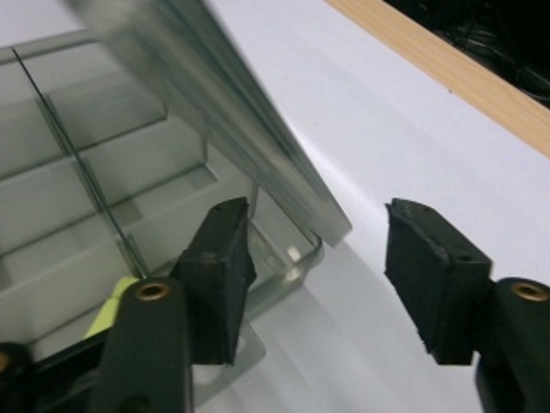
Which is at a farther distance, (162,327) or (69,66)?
(69,66)

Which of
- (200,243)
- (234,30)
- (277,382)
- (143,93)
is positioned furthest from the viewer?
(234,30)

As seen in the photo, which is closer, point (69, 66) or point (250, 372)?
point (250, 372)

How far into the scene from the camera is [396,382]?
16.6cm

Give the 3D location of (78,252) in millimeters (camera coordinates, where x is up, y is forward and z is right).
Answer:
(-23, 188, -97)

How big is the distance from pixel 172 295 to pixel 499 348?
0.058m

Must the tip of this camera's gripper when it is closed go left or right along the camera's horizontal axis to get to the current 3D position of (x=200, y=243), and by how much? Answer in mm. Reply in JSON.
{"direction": "left", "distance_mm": 29}

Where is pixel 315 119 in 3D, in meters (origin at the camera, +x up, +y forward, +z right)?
(0.062, 0.264, 0.029)

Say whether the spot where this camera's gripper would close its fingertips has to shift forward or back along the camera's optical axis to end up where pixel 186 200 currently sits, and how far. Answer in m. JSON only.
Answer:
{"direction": "forward", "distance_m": 0.047}

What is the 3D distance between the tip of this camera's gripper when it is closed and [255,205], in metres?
0.088

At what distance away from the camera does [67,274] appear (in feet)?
0.473

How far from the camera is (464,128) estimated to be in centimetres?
27.5

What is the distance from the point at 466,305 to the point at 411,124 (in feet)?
0.740

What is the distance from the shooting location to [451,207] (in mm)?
228

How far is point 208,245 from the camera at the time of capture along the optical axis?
7.9 cm

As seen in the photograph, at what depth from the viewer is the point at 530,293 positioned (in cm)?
6.4

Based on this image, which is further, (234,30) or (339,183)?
(234,30)

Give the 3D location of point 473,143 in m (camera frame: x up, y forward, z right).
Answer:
(0.046, 0.265, 0.145)

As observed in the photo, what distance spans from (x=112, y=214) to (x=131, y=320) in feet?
0.503

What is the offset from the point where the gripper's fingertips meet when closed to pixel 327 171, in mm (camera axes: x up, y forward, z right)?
(29, 125, 21)

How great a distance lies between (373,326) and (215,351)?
123 mm

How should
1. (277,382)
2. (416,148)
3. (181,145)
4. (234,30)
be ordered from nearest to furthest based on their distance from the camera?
(277,382) < (181,145) < (416,148) < (234,30)

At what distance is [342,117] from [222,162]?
9.9 cm

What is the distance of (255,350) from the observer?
137 millimetres

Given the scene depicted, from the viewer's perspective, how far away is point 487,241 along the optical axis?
21.6 cm

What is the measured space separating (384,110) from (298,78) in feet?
0.233

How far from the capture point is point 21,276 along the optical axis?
178mm
